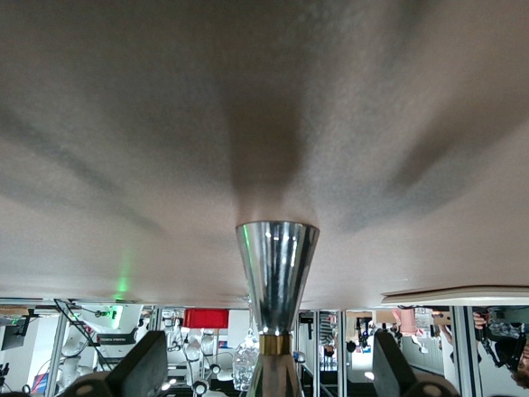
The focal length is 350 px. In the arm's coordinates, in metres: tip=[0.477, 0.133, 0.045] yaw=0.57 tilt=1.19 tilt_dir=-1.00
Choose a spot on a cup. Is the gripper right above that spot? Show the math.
Cup: pixel (276, 262)
Going straight down, the gripper lands at: (271, 237)
Offset right in the image ≈ 0.004 m
Offset up in the image ≈ 0.023 m (as if seen from straight overhead; perspective puts the point's pixel below the landing spot)
Image right, in the arm's axes = (cos(yaw), sin(yaw)) = (cos(0.57), sin(0.57)) = (0.842, 0.540)
Image up, in the arm's axes = (-sin(yaw), cos(yaw)) = (-0.540, 0.842)
Move = offset right × image right + offset up × image up = 0.004 × (0.842, 0.540) + 0.023 × (-0.540, 0.842) = (-0.009, 0.022) m
New position = tip + move = (0.477, 0.133) + (-0.009, 0.022) = (0.468, 0.155) m
Distance to move = √((-0.009)² + 0.022²) = 0.024 m
Lined up (within 0.02 m)? 0.024 ≥ 0.02, so no
